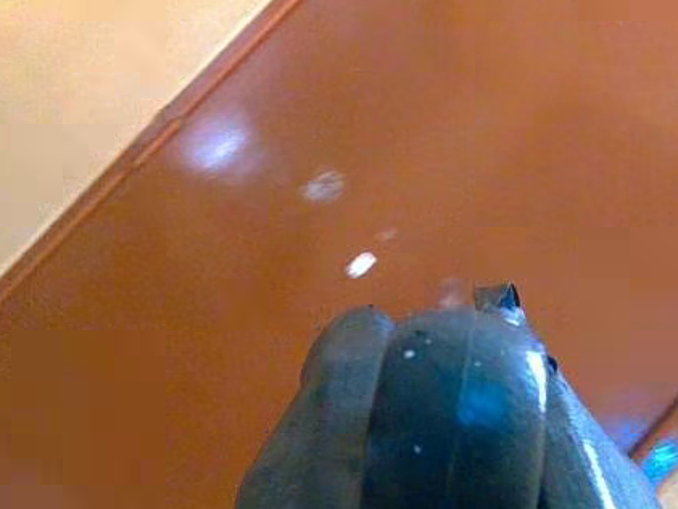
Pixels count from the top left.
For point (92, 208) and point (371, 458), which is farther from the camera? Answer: The more distant is point (92, 208).
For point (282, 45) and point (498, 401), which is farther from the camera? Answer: The more distant is point (282, 45).
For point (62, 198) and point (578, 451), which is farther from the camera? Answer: The more distant is point (62, 198).
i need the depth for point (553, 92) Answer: I'd say 0.848 m.
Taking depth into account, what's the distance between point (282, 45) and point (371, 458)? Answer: About 0.968 m.
